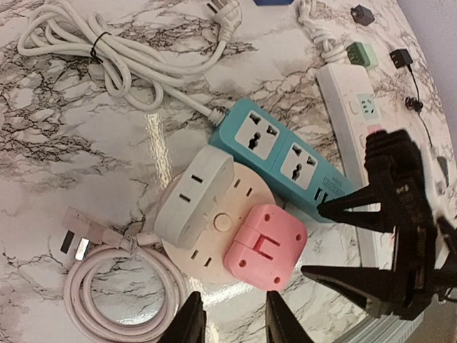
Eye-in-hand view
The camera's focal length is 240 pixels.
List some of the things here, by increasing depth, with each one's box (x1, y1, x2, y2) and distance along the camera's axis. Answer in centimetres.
coiled white USB cable: [18, 0, 242, 125]; 16.2 cm
coiled white USB cable: [63, 209, 187, 343]; 16.2 cm
pink plastic block: [224, 204, 308, 292]; 18.2 cm
blue object: [209, 99, 355, 222]; 21.9 cm
white power strip: [317, 64, 383, 267]; 25.5 cm
coiled white USB cable: [298, 0, 347, 64]; 26.6 cm
small black cube: [351, 5, 375, 26]; 31.8 cm
small black cube: [390, 49, 413, 69]; 34.7 cm

